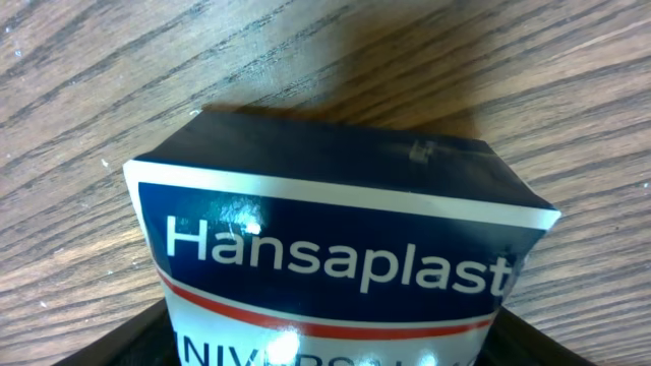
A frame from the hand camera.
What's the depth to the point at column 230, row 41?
The depth is 3.3 inches.
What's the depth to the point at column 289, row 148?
The depth is 2.5 inches.
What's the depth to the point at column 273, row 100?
The depth is 3.5 inches.
